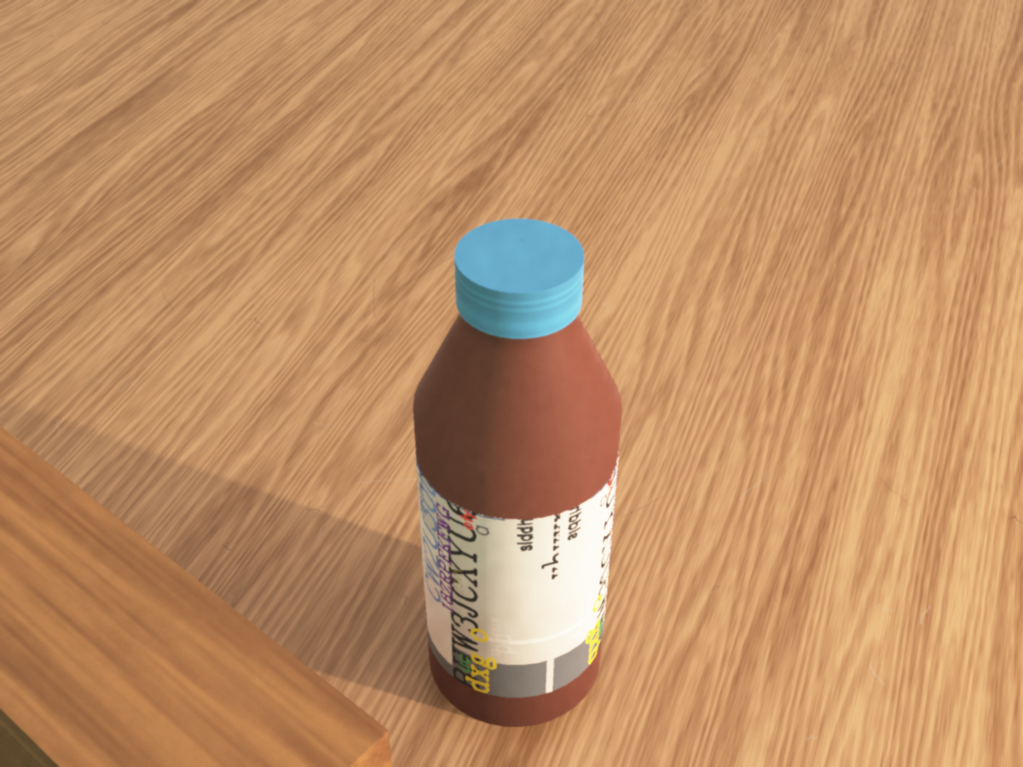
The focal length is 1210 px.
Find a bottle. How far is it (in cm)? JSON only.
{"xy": [517, 480], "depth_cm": 29.0}
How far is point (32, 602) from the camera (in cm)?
29.9
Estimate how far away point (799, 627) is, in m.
0.387
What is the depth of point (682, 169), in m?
0.599
